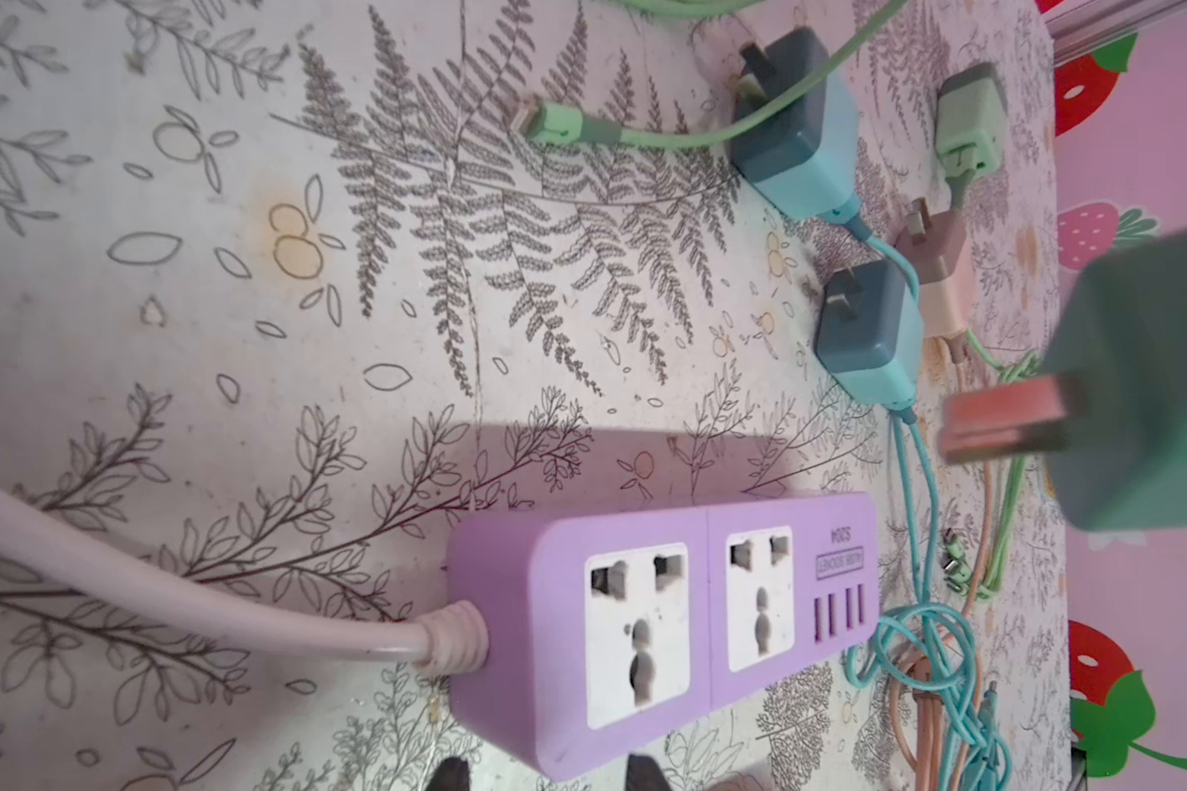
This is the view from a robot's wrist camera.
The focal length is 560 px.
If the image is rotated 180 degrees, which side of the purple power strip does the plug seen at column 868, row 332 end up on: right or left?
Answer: left
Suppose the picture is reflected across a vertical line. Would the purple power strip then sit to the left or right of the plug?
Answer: right
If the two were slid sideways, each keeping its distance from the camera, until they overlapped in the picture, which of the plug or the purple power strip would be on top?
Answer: the purple power strip
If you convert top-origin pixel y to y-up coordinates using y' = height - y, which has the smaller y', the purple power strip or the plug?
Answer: the purple power strip
